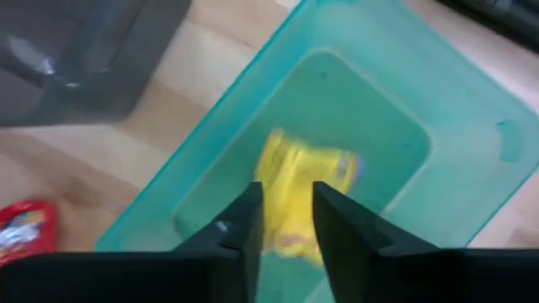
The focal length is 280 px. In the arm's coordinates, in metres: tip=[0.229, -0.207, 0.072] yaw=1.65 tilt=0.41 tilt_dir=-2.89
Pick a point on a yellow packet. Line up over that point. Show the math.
Yellow packet: pixel (296, 198)
Going straight down, the gripper lands at: (293, 188)
Error right in the picture ≈ 0.003 m
Error up in the picture ≈ -0.005 m
Picture right, in the arm's axes = (cos(yaw), sin(yaw)) = (cos(1.65), sin(1.65)) = (-0.079, 0.997)
Picture up, in the arm's axes = (-sin(yaw), cos(yaw)) = (-0.997, -0.079)
Move = error right × picture right + error up × picture up = 0.003 × (-0.079, 0.997) + (-0.005) × (-0.997, -0.079) = (0.005, 0.003) m
Goal = tip + move = (0.229, -0.207) + (0.005, 0.003) = (0.234, -0.204) m
Length of the move = √(0.005² + 0.003²) = 0.006 m
Lined up already (within 0.02 m)? 0.006 < 0.02, so yes
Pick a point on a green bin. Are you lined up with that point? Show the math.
Green bin: pixel (459, 119)
Going straight down, the gripper lands at: (293, 188)
Error right in the picture ≈ 0.113 m
Error up in the picture ≈ 0.043 m
Picture right, in the arm's axes = (cos(yaw), sin(yaw)) = (cos(1.65), sin(1.65)) = (-0.079, 0.997)
Picture up, in the arm's axes = (-sin(yaw), cos(yaw)) = (-0.997, -0.079)
Move = error right × picture right + error up × picture up = 0.113 × (-0.079, 0.997) + 0.043 × (-0.997, -0.079) = (-0.052, 0.109) m
Goal = tip + move = (0.229, -0.207) + (-0.052, 0.109) = (0.177, -0.098) m
Length of the move = √((-0.052)² + 0.109²) = 0.121 m
Lined up (within 0.02 m)? 0.121 ≥ 0.02, so no
